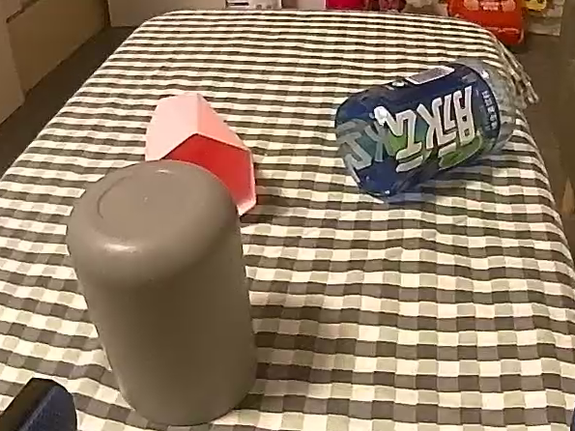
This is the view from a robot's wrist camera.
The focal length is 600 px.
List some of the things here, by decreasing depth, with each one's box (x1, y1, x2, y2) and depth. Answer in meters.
- blue plastic bottle: [335, 60, 520, 200]; 0.346 m
- gray cylindrical container: [66, 160, 256, 427]; 0.203 m

